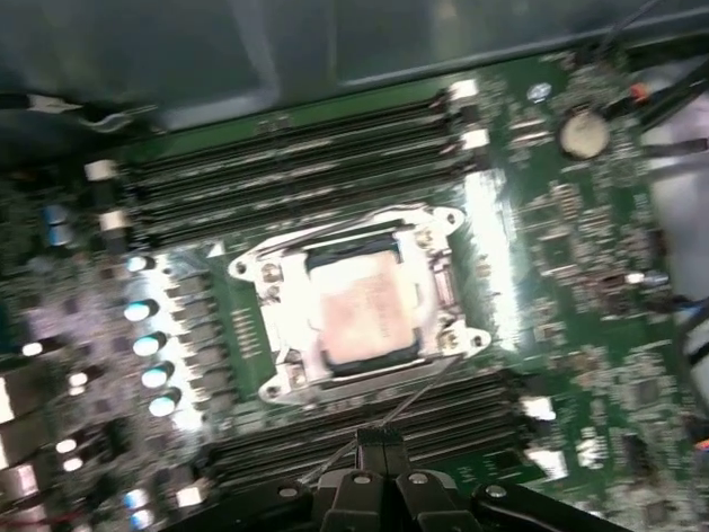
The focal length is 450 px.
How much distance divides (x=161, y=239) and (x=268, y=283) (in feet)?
0.161

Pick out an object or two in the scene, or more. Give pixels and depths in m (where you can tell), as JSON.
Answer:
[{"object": "silvery cpu cover", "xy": [266, 283], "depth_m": 0.191}, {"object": "thin wire lever", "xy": [392, 411]}]

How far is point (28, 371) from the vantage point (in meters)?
0.178

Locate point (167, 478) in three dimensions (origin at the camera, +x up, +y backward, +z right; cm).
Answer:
(-9.3, -19.4, -8.2)

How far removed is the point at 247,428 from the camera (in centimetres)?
19.5

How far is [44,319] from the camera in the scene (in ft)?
0.618

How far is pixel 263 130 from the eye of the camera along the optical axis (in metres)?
0.191

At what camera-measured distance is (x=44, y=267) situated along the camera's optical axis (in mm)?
188

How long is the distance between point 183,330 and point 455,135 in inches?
5.62

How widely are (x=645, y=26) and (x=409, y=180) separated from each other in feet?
0.418

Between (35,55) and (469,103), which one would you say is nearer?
(35,55)

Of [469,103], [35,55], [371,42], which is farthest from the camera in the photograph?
[469,103]

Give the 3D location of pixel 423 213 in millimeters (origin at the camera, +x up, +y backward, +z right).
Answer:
(23, -195, 30)

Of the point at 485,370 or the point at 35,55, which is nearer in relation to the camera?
the point at 35,55

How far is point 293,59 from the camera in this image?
0.155 meters

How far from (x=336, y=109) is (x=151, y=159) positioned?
81mm

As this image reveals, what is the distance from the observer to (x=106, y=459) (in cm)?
18.4

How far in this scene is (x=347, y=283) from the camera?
0.620 feet
